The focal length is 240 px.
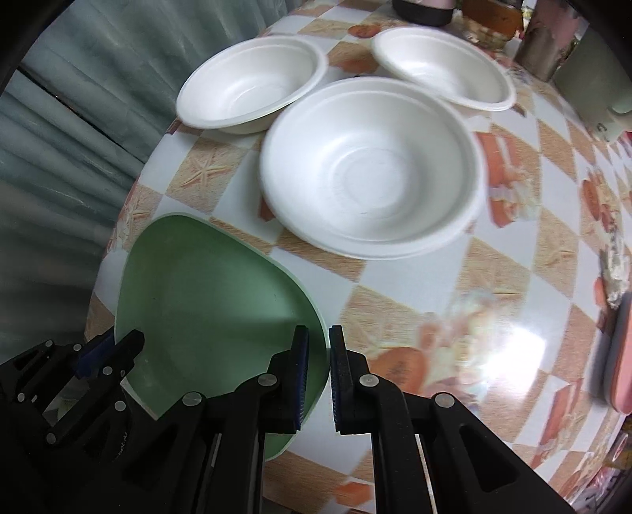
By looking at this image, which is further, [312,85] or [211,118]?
[211,118]

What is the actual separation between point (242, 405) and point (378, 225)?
13.2 centimetres

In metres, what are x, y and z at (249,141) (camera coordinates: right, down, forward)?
(-0.059, -0.111, 0.183)

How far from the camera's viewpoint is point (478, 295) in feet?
0.462

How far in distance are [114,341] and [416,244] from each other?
199 mm

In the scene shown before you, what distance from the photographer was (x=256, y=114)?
0.134 meters

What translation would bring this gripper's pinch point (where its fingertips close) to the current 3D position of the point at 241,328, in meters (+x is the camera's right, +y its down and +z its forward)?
(-0.046, -0.003, 0.005)

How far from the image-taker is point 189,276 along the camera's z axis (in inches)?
5.33

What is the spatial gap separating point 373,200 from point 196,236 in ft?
0.384

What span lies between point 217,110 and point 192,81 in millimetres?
42

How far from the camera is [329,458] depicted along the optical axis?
5.39 inches

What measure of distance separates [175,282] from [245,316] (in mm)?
53

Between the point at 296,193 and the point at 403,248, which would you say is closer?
the point at 403,248

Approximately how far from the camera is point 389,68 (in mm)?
127

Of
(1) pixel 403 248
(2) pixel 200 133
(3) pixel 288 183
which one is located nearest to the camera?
(1) pixel 403 248

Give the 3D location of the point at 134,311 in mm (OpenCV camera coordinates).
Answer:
(-126, 28, 131)

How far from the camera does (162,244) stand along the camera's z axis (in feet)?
0.421

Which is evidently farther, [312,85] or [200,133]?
[200,133]

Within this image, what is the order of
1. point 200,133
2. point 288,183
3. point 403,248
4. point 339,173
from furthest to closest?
point 200,133 > point 339,173 > point 288,183 > point 403,248

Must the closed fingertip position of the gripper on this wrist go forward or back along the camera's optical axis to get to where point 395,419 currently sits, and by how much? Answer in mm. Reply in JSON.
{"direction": "back", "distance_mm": 72}

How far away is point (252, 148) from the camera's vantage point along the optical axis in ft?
0.595

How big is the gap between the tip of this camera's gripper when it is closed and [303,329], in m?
0.018

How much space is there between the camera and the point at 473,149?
0.108 metres

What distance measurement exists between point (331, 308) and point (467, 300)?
0.304 ft

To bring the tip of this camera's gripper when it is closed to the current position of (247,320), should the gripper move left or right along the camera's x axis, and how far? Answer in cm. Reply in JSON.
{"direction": "left", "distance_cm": 4.2}

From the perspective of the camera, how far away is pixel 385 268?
15.2cm

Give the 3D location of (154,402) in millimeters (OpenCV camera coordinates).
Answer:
(-120, 97, 129)
